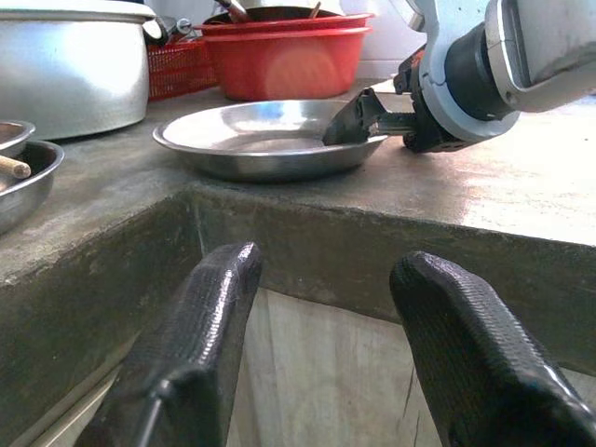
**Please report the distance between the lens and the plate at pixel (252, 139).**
35.9 centimeters

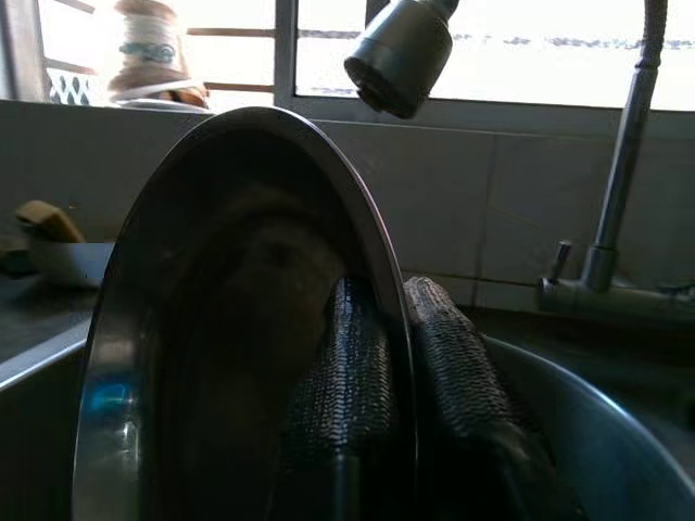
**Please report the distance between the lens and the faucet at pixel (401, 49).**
21.8 centimeters

